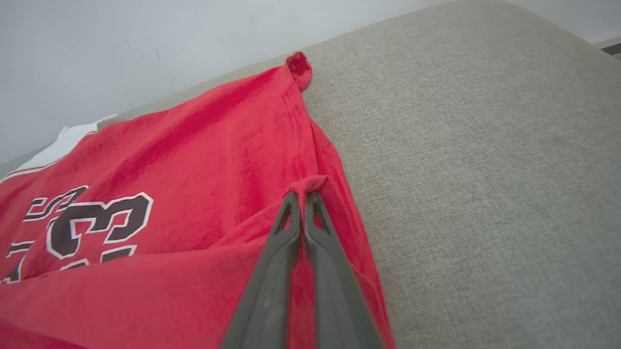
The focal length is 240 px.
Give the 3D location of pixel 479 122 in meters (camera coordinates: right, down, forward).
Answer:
(0.118, -0.049, 0.165)

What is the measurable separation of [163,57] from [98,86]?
14.0 centimetres

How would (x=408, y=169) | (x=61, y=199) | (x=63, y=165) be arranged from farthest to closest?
(x=63, y=165)
(x=61, y=199)
(x=408, y=169)

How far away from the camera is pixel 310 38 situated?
427 mm

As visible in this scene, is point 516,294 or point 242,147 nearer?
point 516,294

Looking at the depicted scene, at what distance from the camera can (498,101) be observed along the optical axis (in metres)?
0.173

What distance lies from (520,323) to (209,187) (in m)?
0.201

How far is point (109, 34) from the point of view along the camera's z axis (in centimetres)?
36.5

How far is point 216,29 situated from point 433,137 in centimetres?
40.7

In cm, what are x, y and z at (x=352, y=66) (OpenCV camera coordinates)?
(4.1, -12.8, 23.8)

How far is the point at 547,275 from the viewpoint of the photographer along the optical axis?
0.362 ft

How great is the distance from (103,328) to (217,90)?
20.9 centimetres

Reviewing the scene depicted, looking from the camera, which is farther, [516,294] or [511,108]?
[511,108]

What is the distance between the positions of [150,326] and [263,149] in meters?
0.136

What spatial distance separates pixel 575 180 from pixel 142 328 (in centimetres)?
26.0

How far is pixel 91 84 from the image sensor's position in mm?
416

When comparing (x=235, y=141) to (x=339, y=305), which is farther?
(x=235, y=141)

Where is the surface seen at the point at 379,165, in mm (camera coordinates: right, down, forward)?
(46, -19, 162)

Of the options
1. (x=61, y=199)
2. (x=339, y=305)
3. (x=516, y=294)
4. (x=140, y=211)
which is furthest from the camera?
(x=61, y=199)

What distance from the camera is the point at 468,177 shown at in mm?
144

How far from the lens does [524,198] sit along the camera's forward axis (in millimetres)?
131

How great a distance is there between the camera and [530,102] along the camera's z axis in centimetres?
16.8

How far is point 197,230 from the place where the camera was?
0.163 m
